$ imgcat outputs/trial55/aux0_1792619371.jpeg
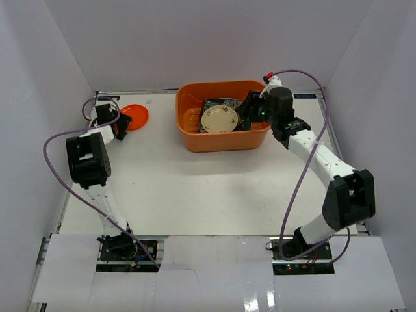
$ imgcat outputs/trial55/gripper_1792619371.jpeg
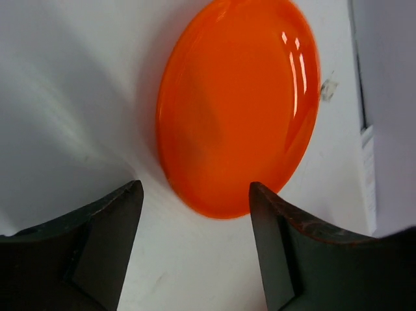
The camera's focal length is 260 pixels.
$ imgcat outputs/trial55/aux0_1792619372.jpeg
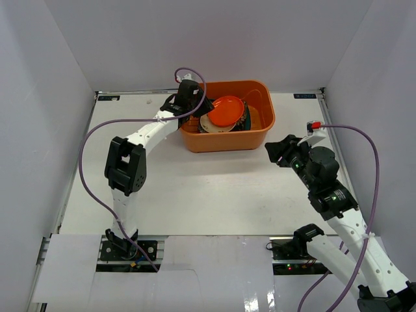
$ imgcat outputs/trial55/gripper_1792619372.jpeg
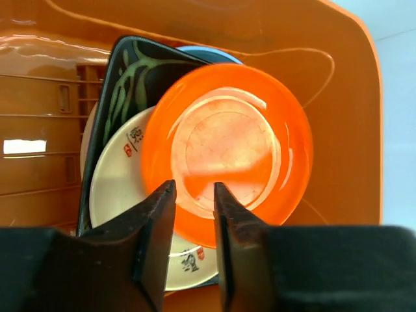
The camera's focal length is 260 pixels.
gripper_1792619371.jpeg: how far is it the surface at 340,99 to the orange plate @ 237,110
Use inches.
Approx. 6.2 inches

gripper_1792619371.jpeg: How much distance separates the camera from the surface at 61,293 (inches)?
Approx. 2.8 inches

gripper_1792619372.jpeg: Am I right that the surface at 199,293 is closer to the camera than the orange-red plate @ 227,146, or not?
No

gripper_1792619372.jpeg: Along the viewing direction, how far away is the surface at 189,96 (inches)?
Approx. 6.8 inches

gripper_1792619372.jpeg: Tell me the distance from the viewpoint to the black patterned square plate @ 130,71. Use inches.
Approx. 6.9 inches

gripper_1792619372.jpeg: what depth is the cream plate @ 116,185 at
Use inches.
Approx. 7.2 inches

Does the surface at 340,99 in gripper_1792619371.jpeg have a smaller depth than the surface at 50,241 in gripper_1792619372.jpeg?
No

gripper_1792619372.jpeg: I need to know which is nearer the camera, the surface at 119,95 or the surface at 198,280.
The surface at 119,95

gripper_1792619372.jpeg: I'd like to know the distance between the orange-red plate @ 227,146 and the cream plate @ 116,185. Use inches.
Approx. 3.4 inches

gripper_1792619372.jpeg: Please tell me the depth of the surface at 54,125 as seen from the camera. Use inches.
Approx. 8.7 inches

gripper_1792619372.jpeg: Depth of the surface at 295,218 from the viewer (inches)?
Approx. 13.8 inches

